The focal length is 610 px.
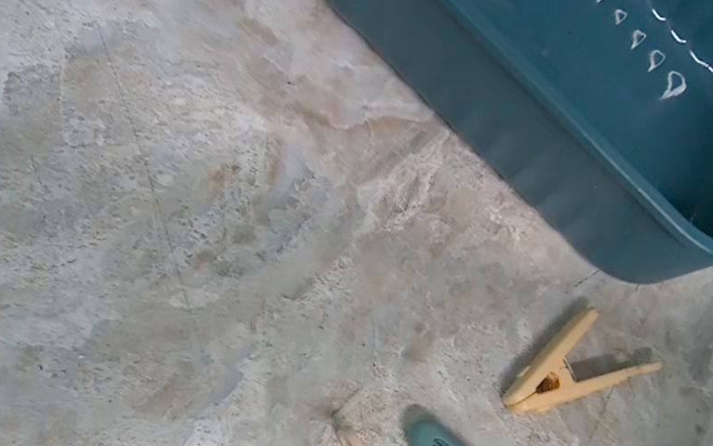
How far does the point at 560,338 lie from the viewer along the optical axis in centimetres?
24.6

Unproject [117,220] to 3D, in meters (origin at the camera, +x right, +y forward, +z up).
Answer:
(-0.085, 0.231, -0.001)

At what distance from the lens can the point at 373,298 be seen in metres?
0.246

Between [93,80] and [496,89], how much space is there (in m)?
0.149

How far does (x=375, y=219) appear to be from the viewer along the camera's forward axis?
258mm

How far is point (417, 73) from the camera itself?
0.888ft

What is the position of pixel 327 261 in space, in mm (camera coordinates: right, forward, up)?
(-11, 246, -16)

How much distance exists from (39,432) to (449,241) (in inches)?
6.58

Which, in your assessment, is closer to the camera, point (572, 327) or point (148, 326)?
point (148, 326)

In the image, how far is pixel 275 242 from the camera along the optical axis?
0.244m

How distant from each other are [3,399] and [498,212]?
0.201 metres

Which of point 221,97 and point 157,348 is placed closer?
point 157,348

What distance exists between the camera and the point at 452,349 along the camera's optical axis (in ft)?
0.811

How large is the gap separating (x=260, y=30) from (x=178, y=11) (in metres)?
0.032

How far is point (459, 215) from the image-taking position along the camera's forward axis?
27.0 cm

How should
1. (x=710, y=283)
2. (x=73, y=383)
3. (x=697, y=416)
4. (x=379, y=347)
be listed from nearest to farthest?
1. (x=73, y=383)
2. (x=379, y=347)
3. (x=697, y=416)
4. (x=710, y=283)

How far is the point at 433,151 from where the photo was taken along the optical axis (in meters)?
0.277

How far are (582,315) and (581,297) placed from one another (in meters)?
0.017

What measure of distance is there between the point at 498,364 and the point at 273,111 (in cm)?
13.4

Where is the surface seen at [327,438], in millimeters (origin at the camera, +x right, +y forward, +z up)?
(-11, 222, -76)

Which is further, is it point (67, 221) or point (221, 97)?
point (221, 97)

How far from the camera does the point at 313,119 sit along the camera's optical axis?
0.875 feet

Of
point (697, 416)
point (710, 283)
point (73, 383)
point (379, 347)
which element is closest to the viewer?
point (73, 383)
